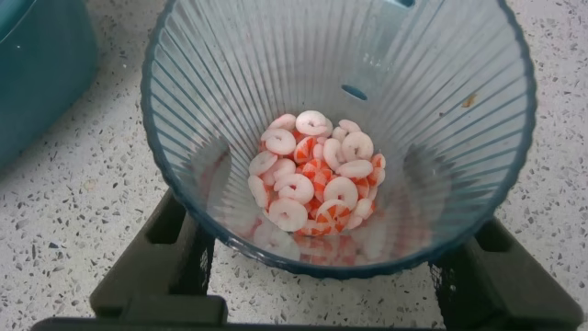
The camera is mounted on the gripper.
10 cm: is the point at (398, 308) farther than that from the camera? Yes.
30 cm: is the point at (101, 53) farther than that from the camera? No.
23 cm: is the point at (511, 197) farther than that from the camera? No.
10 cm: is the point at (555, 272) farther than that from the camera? Yes.
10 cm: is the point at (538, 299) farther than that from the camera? No.
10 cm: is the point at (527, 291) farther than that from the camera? No.
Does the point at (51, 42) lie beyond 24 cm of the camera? No.
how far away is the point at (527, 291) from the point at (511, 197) Around 11.5 cm.
